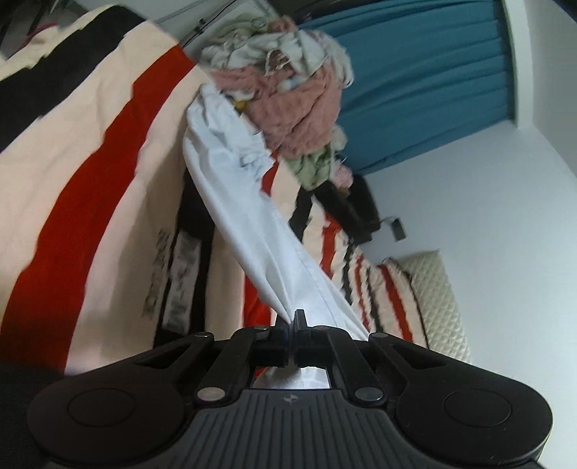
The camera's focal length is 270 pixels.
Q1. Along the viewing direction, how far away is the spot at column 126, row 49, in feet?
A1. 1.1 ft

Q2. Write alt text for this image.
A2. A black gripper reaches a pale cloth lying on a boldly striped blanket.

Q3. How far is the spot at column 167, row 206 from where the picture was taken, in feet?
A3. 1.3 ft

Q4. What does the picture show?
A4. A wide-angle view past a black gripper shows a bed-like surface covered in red, black and cream striped fabric, with a pale blue-white cloth draped across it, a pile of crumpled fabrics behind and a blue curtain in the background.

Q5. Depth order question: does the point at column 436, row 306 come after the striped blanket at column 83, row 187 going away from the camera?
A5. yes

